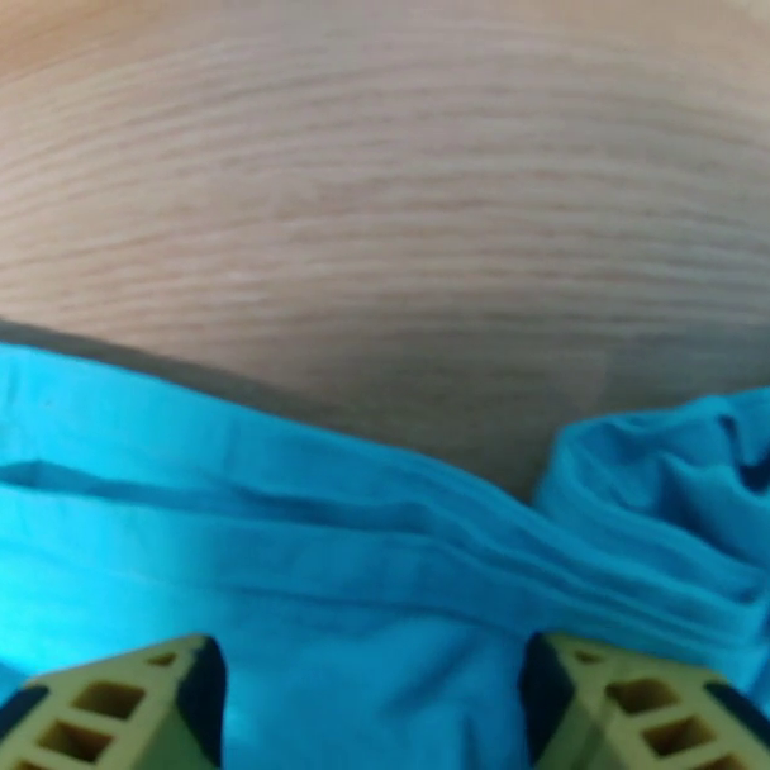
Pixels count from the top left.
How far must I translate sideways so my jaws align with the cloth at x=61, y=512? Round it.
left by 7 centimeters

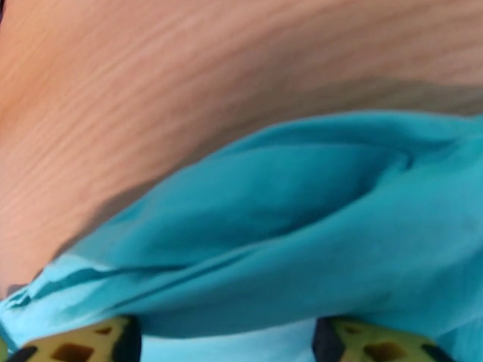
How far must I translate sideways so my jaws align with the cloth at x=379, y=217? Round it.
right by 4 centimeters

